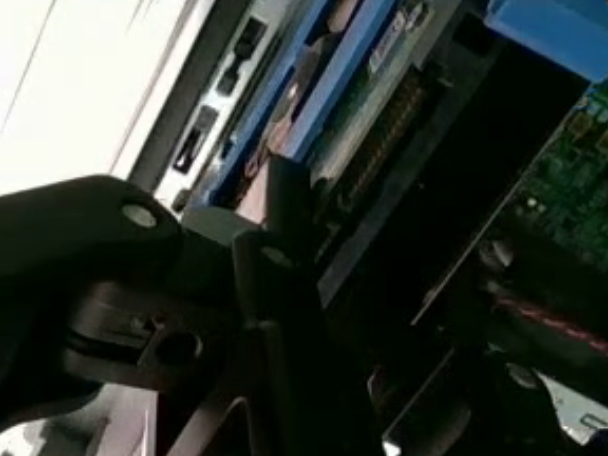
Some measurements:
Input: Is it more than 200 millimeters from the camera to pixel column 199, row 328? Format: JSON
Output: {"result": false}
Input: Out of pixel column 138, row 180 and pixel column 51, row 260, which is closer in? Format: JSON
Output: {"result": "pixel column 51, row 260"}
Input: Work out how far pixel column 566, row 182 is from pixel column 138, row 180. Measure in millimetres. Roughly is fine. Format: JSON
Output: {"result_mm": 261}
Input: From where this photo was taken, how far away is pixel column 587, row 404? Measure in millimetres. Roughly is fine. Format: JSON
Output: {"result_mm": 332}
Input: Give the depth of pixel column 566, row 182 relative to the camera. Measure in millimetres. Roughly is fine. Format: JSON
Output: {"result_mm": 461}
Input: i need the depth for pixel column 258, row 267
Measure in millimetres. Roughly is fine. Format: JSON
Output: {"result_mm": 110}
